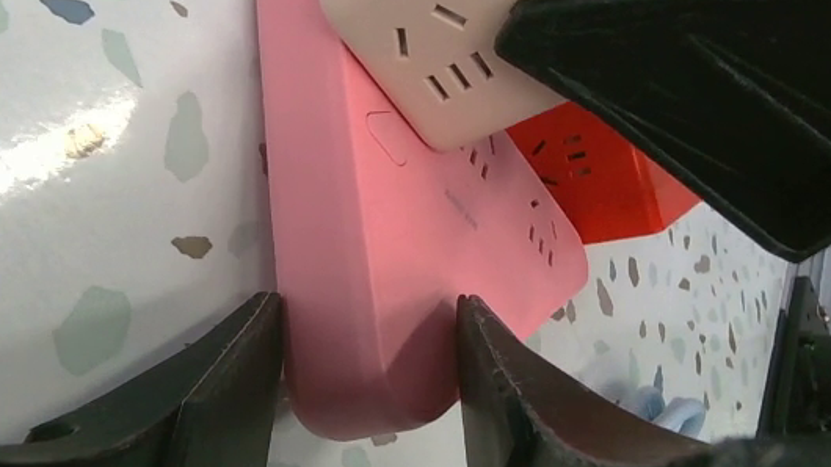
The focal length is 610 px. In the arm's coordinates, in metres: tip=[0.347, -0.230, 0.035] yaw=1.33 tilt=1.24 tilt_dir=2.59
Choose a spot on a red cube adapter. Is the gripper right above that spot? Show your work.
Red cube adapter: at (610, 176)
Going straight down, the gripper lands at: (366, 304)
Offset right in the image ≈ 0.098 m
Offset up in the image ≈ 0.051 m
Image right, in the arm's axes = (cos(yaw), sin(yaw)) = (cos(1.33), sin(1.33)) = (0.238, 0.971)
Image up, in the arm's axes = (-sin(yaw), cos(yaw)) = (-0.971, 0.238)
Move = offset right × image right + offset up × image up = 0.098 × (0.238, 0.971) + 0.051 × (-0.971, 0.238) = (-0.026, 0.107) m
Goal = tip + move = (0.347, -0.230) + (-0.026, 0.107) = (0.321, -0.123) m
Distance to move = √((-0.026)² + 0.107²) = 0.110 m
Lined up (within 0.02 m)? 0.110 ≥ 0.02, so no
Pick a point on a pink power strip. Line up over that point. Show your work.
Pink power strip: at (391, 217)
Going straight down, the gripper lands at: (366, 304)
Offset right in the image ≈ -0.003 m
Offset up in the image ≈ 0.019 m
Image right, in the arm's axes = (cos(yaw), sin(yaw)) = (cos(1.33), sin(1.33)) = (0.238, 0.971)
Image up, in the arm's axes = (-sin(yaw), cos(yaw)) = (-0.971, 0.238)
Move = offset right × image right + offset up × image up = -0.003 × (0.238, 0.971) + 0.019 × (-0.971, 0.238) = (-0.019, 0.002) m
Goal = tip + move = (0.347, -0.230) + (-0.019, 0.002) = (0.328, -0.228) m
Distance to move = √((-0.019)² + 0.002²) = 0.019 m
Lined up before moving (within 0.02 m)? 0.019 < 0.02, so yes
